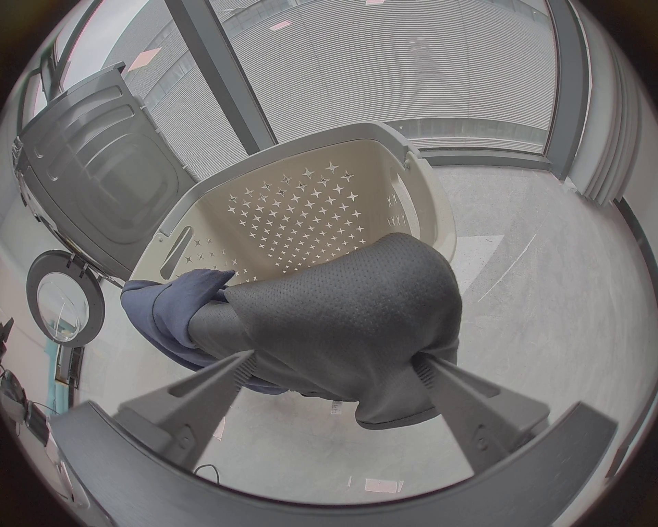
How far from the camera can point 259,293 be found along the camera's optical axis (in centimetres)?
8.0

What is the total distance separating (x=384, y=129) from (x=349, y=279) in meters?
0.191

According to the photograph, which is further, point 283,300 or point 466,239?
point 466,239

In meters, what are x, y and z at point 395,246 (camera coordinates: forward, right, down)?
(0.067, 0.026, -0.007)

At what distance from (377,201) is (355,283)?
243 mm

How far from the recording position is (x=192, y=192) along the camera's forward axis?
0.911 feet

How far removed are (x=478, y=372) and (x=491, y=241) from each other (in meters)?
0.369

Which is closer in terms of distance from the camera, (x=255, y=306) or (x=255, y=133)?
(x=255, y=306)

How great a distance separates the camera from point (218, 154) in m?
0.761

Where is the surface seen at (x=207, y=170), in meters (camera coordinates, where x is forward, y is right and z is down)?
(0.832, -0.707, -0.534)

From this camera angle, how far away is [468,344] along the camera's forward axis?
0.989 ft

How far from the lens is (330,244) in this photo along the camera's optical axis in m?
0.408

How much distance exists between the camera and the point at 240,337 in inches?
4.52

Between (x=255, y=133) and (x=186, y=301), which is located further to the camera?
(x=255, y=133)

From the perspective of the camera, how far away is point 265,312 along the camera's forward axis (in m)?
0.074

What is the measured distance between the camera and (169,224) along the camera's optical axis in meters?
0.247

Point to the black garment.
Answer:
(356,316)

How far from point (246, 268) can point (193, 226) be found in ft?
0.545
